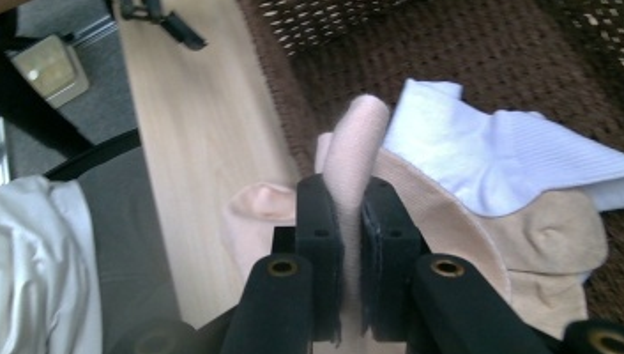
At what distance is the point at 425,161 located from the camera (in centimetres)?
30.9

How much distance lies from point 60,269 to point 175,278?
145mm

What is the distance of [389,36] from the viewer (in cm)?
36.9

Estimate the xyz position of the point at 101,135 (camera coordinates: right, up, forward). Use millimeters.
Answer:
(-689, 136, 1246)

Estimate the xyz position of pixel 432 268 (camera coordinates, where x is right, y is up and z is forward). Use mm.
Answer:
(22, -17, 71)

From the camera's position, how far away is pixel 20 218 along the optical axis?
41.7 cm

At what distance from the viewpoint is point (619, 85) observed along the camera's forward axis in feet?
1.024

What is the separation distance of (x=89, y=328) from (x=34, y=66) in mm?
1277

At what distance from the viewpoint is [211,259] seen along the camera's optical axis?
0.345 metres

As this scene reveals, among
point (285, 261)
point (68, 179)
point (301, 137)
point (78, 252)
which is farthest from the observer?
point (68, 179)

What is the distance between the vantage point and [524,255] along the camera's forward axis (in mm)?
265

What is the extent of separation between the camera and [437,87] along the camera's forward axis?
13.12 inches

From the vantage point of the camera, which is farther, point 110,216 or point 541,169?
point 110,216

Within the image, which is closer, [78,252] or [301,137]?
[301,137]

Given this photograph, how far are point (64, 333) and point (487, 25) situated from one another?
509mm

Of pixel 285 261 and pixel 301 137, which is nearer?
pixel 285 261

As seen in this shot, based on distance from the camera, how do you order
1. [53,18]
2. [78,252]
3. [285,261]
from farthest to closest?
[53,18] → [78,252] → [285,261]

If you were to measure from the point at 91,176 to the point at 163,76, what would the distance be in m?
0.183

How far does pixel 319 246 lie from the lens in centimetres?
7.7

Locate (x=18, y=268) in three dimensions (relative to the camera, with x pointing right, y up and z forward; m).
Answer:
(-0.284, -0.088, 0.364)

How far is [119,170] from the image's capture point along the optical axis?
48.9 cm

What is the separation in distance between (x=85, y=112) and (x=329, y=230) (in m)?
1.451

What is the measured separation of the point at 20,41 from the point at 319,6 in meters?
1.469
